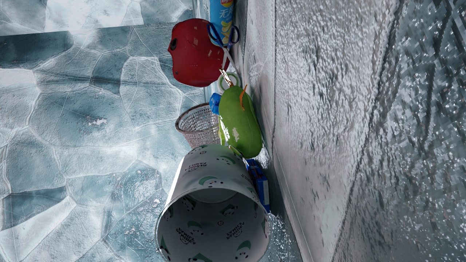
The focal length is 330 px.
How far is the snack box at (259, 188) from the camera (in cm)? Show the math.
Opposite edges: (248, 159), (269, 212)
Physical size: about 14.5 cm
Size in the image = sqrt((269 - 248)^2 + (212 - 159)^2) = 57 px
Depth = focal length * physical size / size in the image = 330 * 14.5 / 57 = 83.9 cm
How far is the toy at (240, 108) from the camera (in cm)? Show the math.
Opposite edges: (224, 70), (246, 159)
Physical size: about 22.3 cm
Size in the image = sqrt((246 - 224)^2 + (159 - 70)^2) = 92 px
Depth = focal length * physical size / size in the image = 330 * 22.3 / 92 = 80.0 cm
